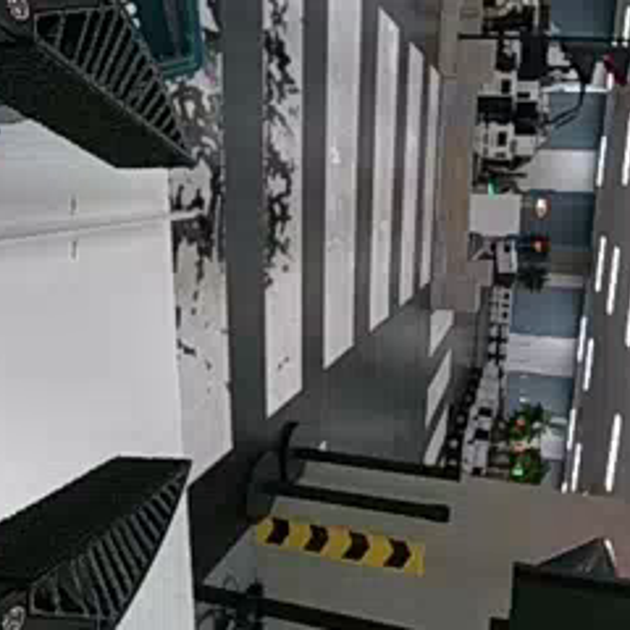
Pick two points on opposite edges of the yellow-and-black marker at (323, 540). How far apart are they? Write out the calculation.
Physical size ≈ 77.5 cm
Edge pixels: (259, 528), (423, 561)
Apparent size = √((423 − 259)² + (561 − 528)²) = 167 px
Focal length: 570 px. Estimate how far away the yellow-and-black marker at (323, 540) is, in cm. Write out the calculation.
Distance = focal length × physical size / apparent size = 570 × 77.5 / 167 = 264.5 cm
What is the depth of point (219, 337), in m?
2.192
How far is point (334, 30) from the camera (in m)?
3.043
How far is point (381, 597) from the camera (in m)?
2.543
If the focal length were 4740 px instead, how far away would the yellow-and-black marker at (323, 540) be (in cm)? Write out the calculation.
Distance = focal length × physical size / apparent size = 4740 × 77.5 / 167 = 2199.7 cm
